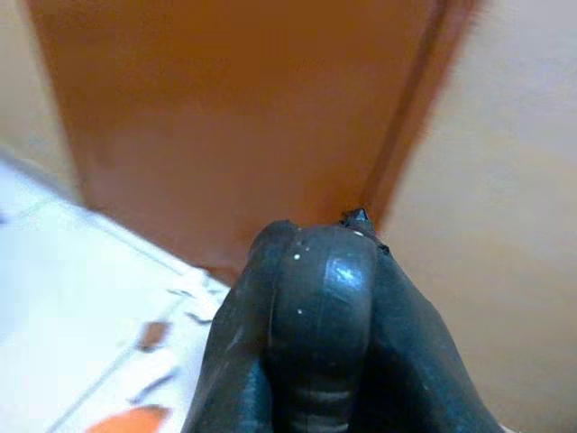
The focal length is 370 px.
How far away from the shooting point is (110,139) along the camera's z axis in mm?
873

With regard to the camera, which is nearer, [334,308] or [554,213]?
[334,308]

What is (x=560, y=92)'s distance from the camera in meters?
0.41

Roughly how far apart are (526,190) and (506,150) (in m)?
0.06

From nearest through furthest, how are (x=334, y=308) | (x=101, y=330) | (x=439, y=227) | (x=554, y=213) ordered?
(x=334, y=308) → (x=554, y=213) → (x=439, y=227) → (x=101, y=330)

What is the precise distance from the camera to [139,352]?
2.650 ft

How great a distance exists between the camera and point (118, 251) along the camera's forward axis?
0.98 meters

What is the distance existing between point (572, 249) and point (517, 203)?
95mm

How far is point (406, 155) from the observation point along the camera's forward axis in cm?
53.2

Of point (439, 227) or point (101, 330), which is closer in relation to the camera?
point (439, 227)

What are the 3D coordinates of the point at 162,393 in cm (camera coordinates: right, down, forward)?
(-26.1, 38.4, 76.0)

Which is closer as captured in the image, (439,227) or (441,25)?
(441,25)

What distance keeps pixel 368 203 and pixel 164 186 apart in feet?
1.64

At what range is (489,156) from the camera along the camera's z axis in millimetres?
482

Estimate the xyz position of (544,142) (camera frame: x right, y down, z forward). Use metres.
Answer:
(0.314, -0.082, 0.443)

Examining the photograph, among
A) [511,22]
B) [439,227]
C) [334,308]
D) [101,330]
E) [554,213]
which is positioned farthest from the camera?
[101,330]

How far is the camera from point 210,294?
3.032 feet

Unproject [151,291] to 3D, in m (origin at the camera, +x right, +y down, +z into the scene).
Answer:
(-0.342, 0.204, 0.912)

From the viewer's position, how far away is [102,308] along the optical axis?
86.6 centimetres

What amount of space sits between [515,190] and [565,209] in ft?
0.20

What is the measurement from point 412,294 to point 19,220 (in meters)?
1.21

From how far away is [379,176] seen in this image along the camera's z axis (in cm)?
57.3

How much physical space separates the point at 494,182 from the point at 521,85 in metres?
0.13
